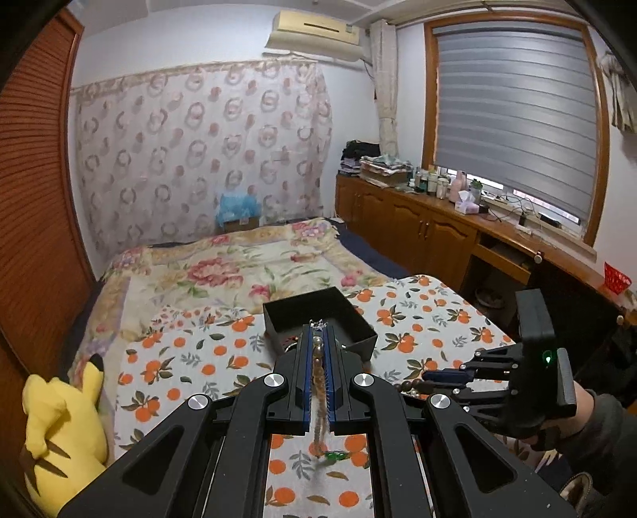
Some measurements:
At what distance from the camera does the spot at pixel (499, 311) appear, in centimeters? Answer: approx. 137.7 cm
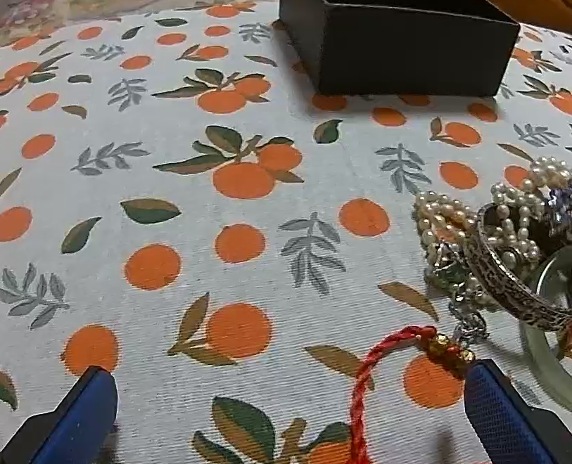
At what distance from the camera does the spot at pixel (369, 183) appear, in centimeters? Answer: approx. 19.4 cm
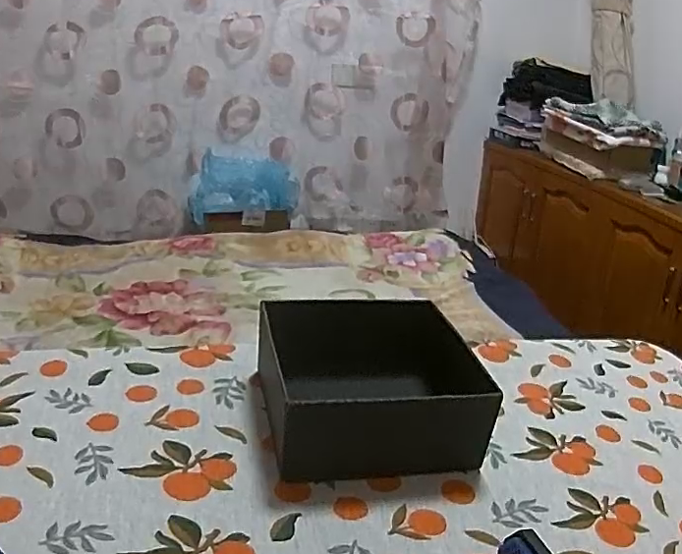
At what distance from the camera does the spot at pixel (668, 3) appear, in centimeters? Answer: approx. 184.1 cm
